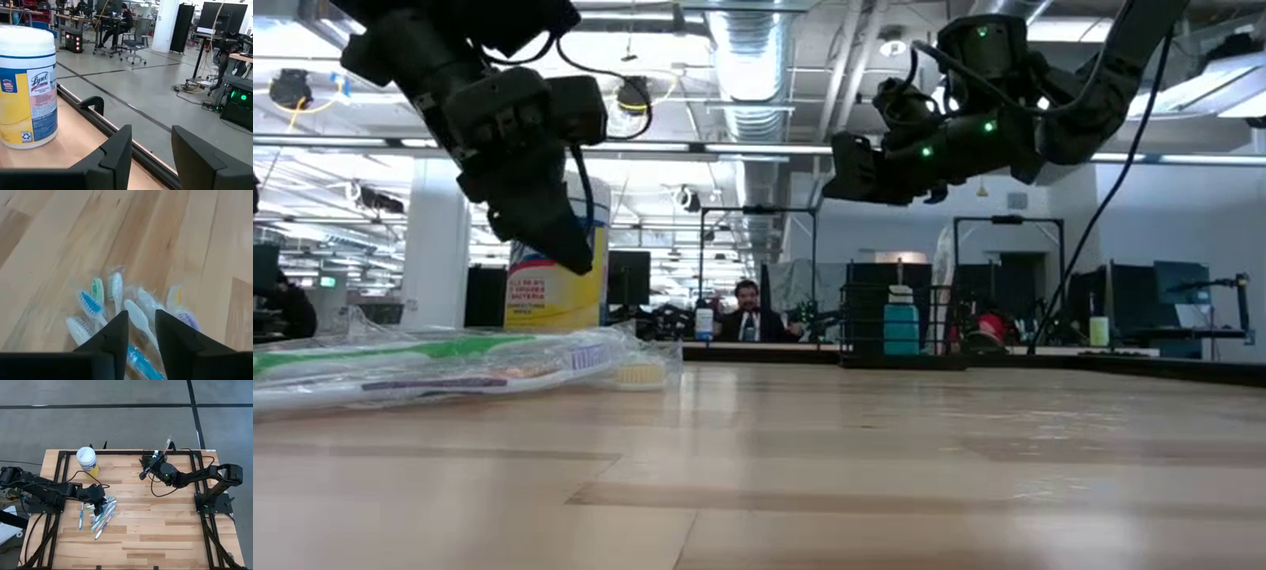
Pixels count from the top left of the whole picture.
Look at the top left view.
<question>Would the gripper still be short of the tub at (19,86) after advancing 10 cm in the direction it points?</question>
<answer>Yes</answer>
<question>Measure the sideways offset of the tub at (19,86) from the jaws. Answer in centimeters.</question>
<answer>Left 19.5 cm</answer>
